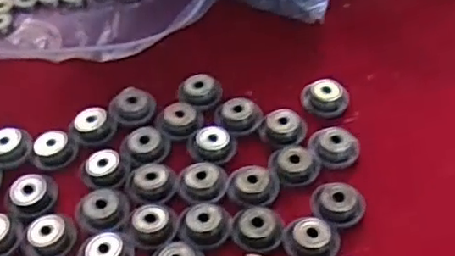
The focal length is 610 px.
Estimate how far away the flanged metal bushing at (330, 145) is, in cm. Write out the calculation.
Edges: (307, 146), (360, 146)
Real size ≈ 3.7 cm
Size in pixels = 360 - 307 = 53 px
Depth = focal length × real size / size in pixels = 610 × 3.7 / 53 = 42.6 cm
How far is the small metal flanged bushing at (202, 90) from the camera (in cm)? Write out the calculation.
Edges: (178, 92), (222, 92)
Real size ≈ 3.4 cm
Size in pixels = 222 - 178 = 44 px
Depth = focal length × real size / size in pixels = 610 × 3.4 / 44 = 47.1 cm
